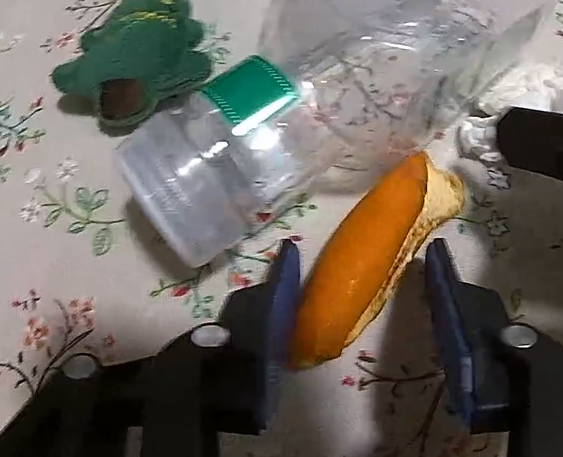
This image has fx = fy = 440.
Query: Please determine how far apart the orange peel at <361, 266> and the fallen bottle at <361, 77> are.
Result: 4.8 centimetres
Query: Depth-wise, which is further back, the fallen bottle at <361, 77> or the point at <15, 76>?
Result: the point at <15, 76>
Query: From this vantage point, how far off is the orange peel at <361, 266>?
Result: 11.4 centimetres
